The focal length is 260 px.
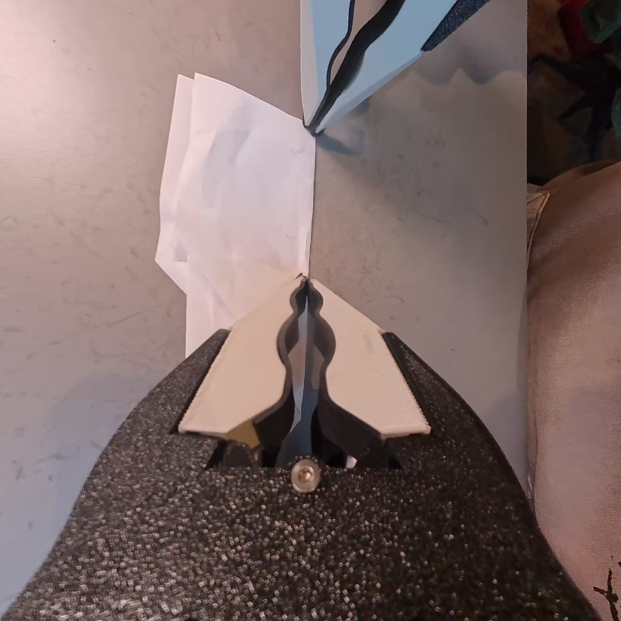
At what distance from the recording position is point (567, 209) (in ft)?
0.703

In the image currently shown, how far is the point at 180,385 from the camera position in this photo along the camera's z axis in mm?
76

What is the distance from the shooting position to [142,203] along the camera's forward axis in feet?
0.423

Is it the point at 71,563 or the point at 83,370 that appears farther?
the point at 83,370

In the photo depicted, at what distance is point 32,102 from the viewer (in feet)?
0.383

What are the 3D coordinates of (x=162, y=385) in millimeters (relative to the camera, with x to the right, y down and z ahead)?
(-43, 22, 75)

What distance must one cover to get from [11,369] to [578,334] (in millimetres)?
325

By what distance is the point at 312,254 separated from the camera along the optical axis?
6.19 inches

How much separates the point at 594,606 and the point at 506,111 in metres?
0.358

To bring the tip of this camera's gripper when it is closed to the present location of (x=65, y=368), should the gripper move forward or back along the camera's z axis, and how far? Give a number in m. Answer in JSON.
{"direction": "back", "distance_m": 0.038}

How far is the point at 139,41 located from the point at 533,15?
233.1 cm

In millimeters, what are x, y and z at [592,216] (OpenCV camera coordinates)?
(211, -70, 195)

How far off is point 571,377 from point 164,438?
255mm

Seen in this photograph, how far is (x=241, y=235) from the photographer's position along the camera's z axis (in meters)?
0.144

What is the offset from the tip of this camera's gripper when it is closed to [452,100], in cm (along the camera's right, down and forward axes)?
(11.1, -15.0, 5.1)

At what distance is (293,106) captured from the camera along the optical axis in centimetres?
15.9

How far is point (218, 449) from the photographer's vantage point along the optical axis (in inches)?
2.39

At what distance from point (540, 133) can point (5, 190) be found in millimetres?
1964

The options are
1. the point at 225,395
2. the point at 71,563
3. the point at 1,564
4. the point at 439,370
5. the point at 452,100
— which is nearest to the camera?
the point at 71,563

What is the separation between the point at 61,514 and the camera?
0.110 m

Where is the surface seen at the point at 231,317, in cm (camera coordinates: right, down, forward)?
(-4.2, 0.4, 13.9)

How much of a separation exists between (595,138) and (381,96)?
206.3 centimetres

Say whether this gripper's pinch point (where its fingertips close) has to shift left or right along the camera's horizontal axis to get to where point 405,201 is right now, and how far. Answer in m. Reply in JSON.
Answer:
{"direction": "right", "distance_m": 0.067}

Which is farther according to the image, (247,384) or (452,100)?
(452,100)

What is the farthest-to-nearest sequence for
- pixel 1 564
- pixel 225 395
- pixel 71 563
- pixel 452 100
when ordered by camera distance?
pixel 452 100 → pixel 1 564 → pixel 225 395 → pixel 71 563

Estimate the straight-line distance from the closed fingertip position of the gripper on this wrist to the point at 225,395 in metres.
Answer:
0.091
